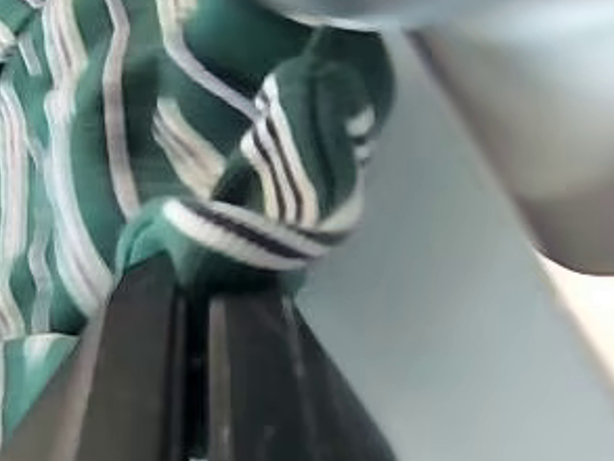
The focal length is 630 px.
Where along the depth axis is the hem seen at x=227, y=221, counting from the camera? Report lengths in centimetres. 8.1 cm
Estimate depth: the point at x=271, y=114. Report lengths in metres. 0.095 m
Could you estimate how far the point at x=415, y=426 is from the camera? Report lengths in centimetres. 13.1 cm
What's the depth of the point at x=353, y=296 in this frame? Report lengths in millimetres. 142 mm
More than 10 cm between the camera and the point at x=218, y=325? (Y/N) N
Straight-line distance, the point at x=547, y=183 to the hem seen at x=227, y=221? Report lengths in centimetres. 8.4 cm
